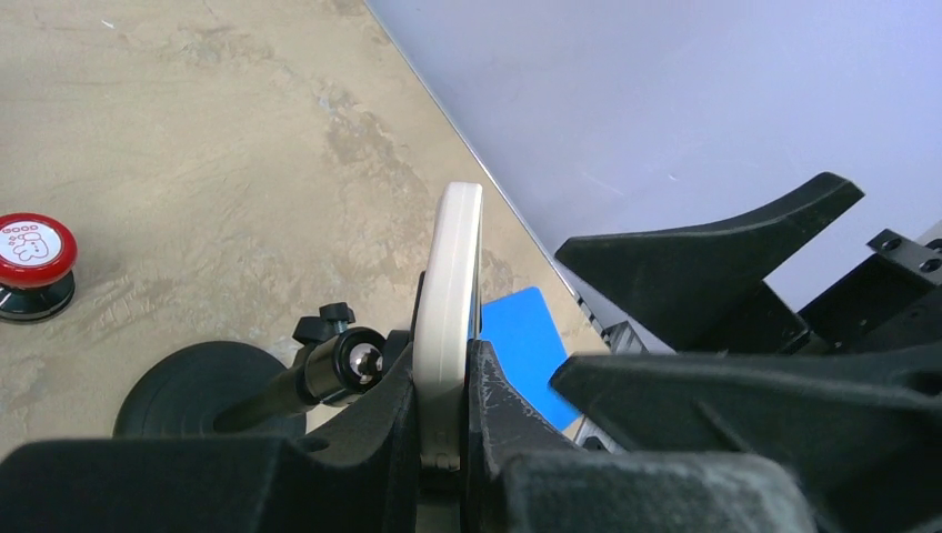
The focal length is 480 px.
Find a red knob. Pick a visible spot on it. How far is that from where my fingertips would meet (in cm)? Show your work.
Where the fingertips would meet: at (453, 352), depth ≈ 14.8 cm
Red knob: at (37, 241), depth ≈ 22.7 cm
Forward = object depth - fingertip depth = 22.7 - 14.8 = 7.9 cm
Right of the fingertips ≈ -20.4 cm
Down from the fingertips ≈ -3.9 cm
Straight-line distance = √(forward² + right² + down²) = √(7.9² + (-20.4)² + (-3.9)²) = 22.2 cm
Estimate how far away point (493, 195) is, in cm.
60.4
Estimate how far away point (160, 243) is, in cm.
33.1
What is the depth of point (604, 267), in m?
0.213
